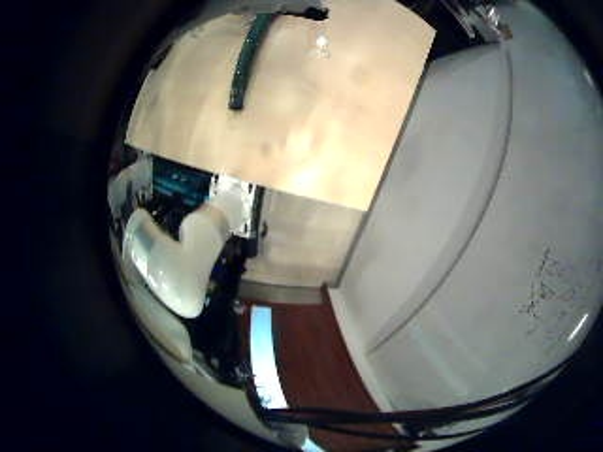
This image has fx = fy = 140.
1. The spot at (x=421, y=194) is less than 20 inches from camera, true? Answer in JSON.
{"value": false}
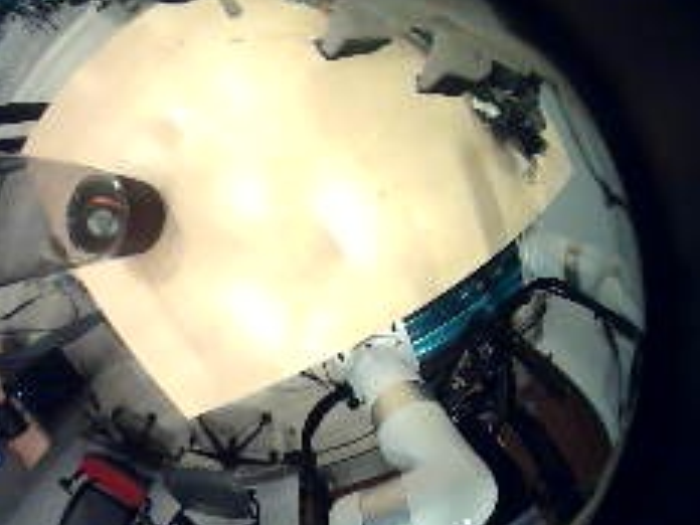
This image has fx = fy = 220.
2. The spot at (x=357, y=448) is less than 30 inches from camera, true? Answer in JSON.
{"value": false}
